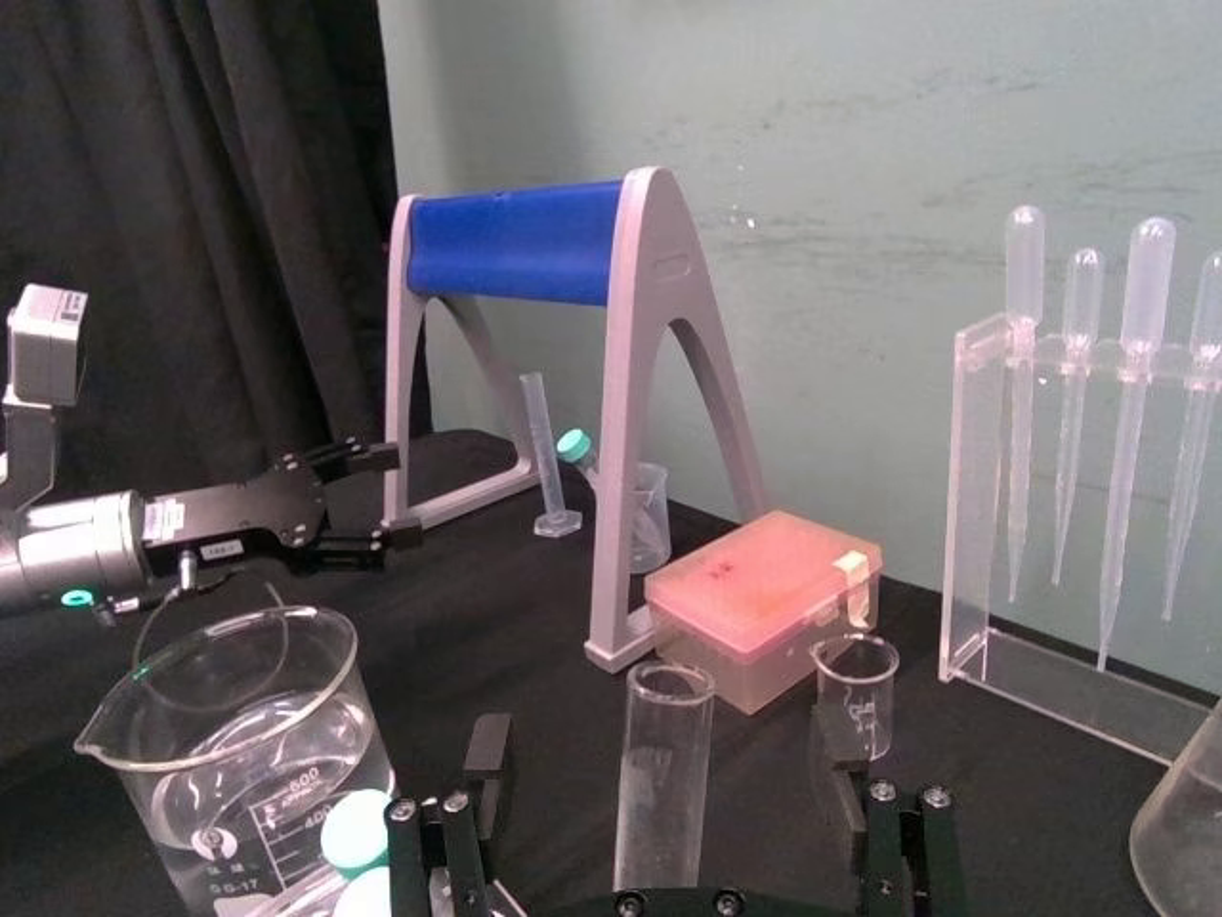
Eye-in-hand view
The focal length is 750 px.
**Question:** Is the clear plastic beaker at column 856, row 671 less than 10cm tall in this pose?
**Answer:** Yes

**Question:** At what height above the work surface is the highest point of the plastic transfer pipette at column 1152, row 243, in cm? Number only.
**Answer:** 22.9

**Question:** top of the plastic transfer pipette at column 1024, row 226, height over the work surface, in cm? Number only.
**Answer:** 23.5

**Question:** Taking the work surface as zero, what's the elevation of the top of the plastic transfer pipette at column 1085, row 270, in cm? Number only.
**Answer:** 21.5

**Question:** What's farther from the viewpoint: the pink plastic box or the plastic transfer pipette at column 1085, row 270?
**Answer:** pink plastic box

